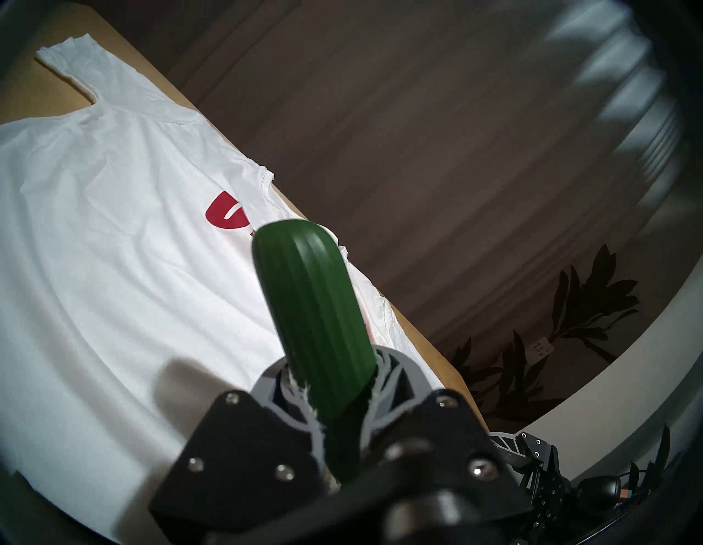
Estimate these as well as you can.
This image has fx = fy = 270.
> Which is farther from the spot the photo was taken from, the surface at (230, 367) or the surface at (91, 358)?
surface at (230, 367)
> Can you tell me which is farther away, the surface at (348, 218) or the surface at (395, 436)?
surface at (348, 218)
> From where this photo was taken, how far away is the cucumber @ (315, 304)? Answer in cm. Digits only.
8.2
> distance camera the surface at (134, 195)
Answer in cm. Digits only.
16.4
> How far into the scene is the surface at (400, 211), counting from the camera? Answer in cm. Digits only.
109.6
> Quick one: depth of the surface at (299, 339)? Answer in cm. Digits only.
8.6
